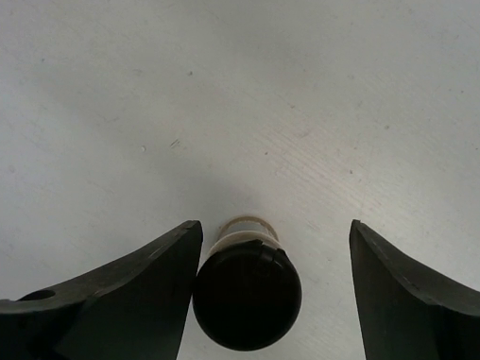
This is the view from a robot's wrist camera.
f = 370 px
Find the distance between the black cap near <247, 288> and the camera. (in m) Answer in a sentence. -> In camera coordinates, the black cap near <247, 288> has a depth of 0.129 m.
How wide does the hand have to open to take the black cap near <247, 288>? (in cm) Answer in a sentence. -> The width of the black cap near <247, 288> is 3.8 cm.
